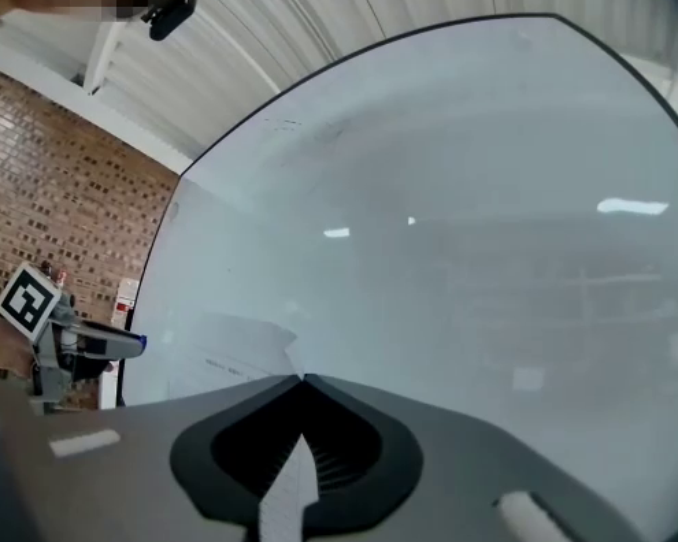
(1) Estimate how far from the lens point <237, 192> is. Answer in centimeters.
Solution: 30.9 centimeters.
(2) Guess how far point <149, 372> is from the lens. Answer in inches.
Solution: 12.1 inches.
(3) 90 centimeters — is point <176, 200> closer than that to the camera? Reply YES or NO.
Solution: YES.
